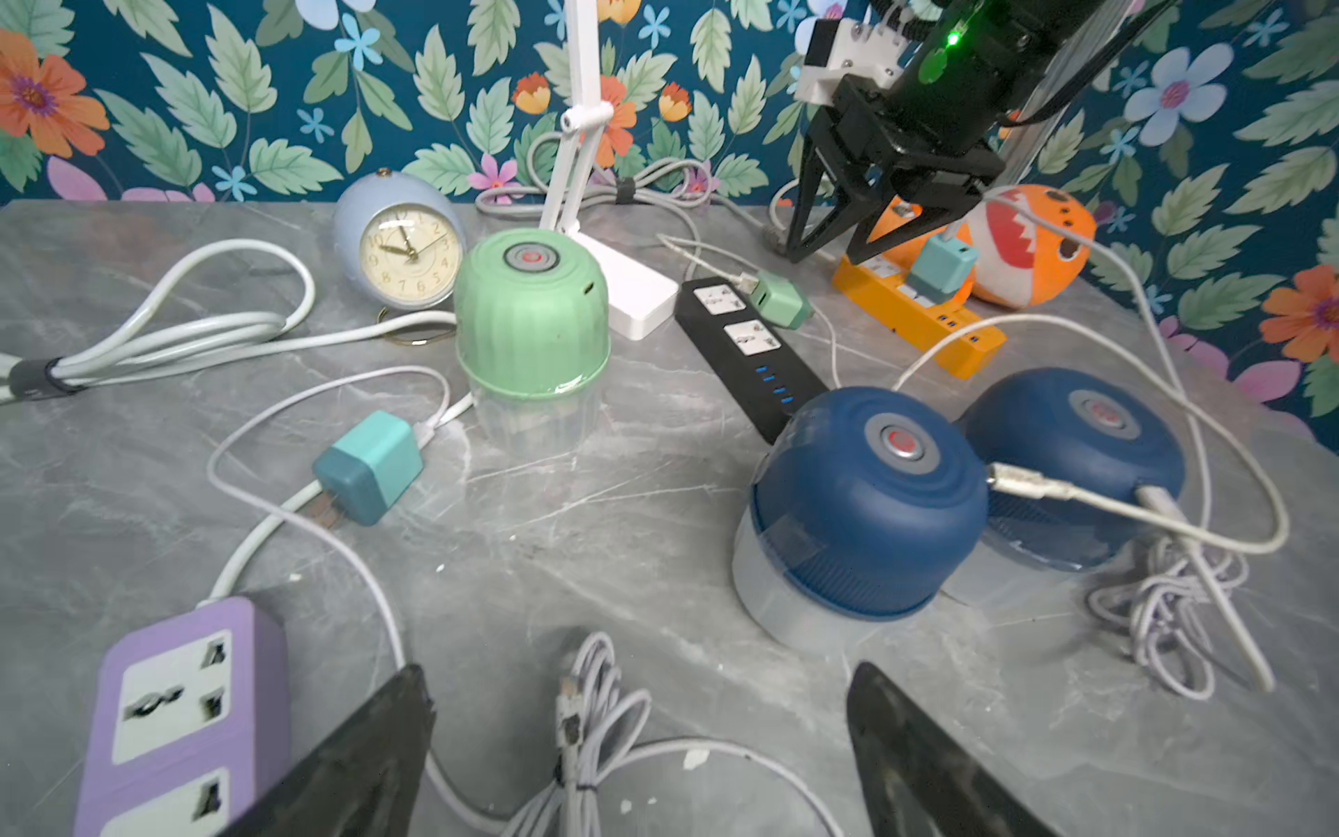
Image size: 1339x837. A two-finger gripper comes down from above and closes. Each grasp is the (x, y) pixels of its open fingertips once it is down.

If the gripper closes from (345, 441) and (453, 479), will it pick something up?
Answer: Yes

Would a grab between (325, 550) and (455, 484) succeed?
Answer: No

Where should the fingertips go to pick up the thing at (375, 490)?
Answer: [[312, 510], [438, 454]]

